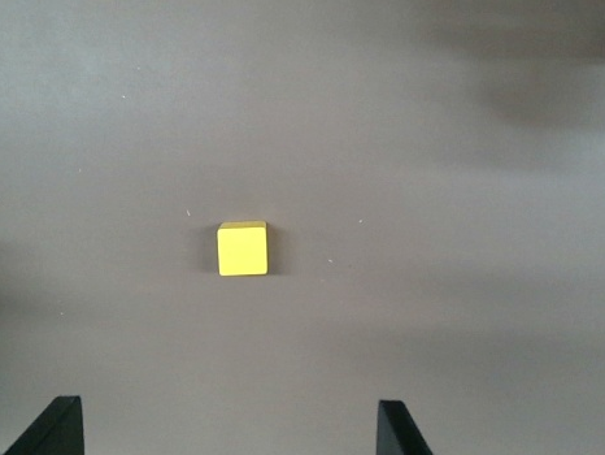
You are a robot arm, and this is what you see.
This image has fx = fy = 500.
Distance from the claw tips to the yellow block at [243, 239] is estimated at 14 inches.
